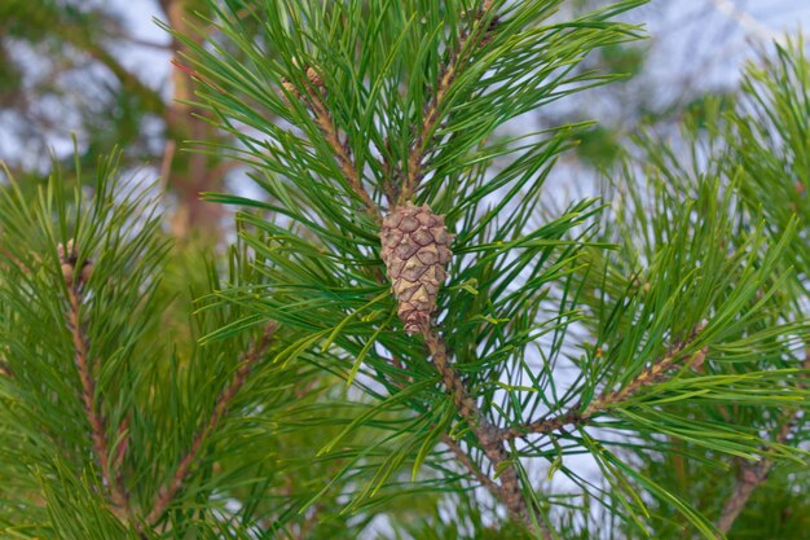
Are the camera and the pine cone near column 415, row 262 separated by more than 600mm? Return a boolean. false
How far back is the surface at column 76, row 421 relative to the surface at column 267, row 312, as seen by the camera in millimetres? 89mm
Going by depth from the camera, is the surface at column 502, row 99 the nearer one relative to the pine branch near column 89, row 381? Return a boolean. true
